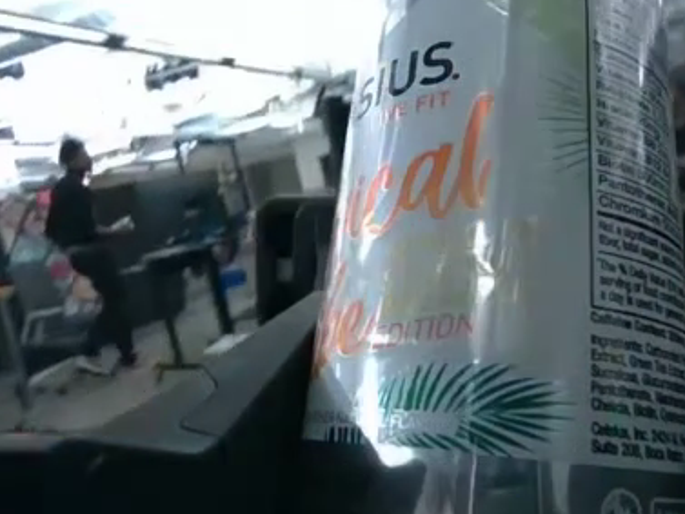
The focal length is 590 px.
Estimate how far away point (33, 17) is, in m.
3.069
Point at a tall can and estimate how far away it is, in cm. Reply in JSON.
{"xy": [500, 413], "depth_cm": 6.6}
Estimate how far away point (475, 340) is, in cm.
7.0
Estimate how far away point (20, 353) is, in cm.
397.9
